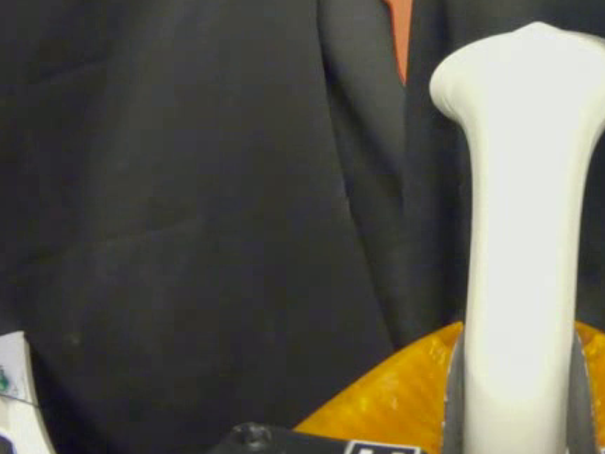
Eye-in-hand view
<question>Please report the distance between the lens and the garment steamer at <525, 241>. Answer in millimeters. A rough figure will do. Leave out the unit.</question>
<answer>117</answer>
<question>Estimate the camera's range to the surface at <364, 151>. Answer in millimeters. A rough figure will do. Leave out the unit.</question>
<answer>978</answer>
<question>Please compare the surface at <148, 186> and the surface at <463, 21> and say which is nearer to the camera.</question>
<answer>surface at <463, 21></answer>
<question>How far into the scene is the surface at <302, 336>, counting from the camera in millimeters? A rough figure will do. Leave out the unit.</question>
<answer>1158</answer>
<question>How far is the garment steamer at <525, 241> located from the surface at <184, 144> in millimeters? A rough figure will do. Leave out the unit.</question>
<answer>808</answer>
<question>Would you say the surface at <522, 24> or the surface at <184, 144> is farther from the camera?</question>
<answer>surface at <184, 144></answer>
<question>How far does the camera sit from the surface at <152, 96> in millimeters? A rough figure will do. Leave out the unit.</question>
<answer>780</answer>
